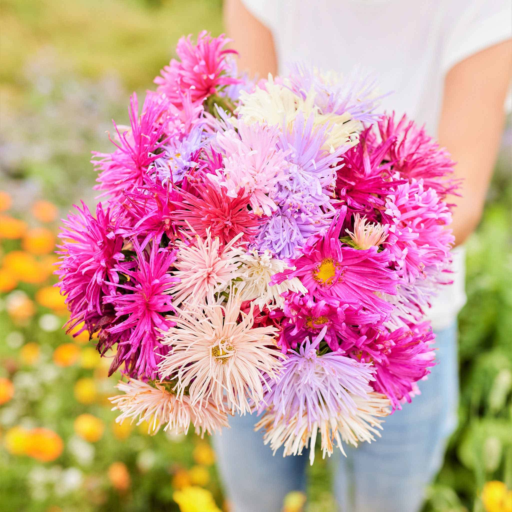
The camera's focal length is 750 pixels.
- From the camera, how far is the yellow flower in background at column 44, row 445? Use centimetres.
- Around 116.6 centimetres.
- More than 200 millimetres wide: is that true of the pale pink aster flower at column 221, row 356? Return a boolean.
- False
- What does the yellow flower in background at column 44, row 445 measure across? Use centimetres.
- Around 5.5 centimetres.
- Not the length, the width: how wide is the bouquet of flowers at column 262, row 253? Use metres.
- Around 0.298 metres.
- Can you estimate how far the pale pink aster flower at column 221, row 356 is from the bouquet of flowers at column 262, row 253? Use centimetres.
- Around 8.2 centimetres.
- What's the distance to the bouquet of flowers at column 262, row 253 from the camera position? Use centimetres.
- Around 54.2 centimetres.
